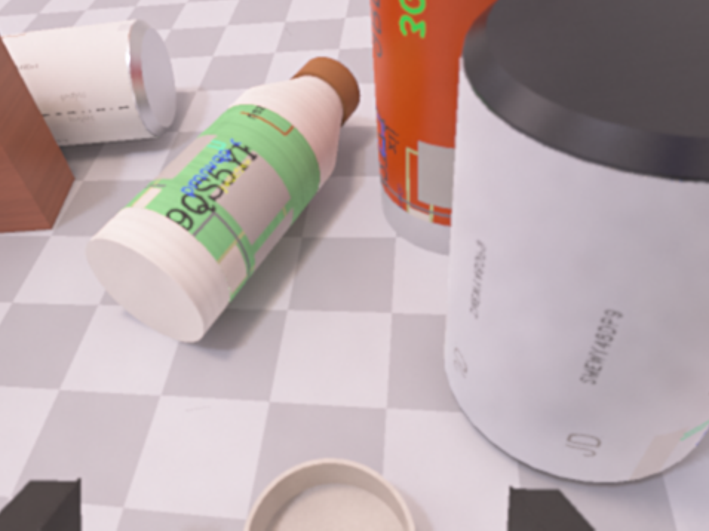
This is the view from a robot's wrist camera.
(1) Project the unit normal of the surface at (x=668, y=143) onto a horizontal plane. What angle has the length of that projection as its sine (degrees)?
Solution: 45
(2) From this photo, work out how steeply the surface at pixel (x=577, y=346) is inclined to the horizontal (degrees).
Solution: 90
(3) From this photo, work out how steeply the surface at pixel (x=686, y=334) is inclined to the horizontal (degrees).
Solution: 90
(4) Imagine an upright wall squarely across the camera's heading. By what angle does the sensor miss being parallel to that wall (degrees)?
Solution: 47
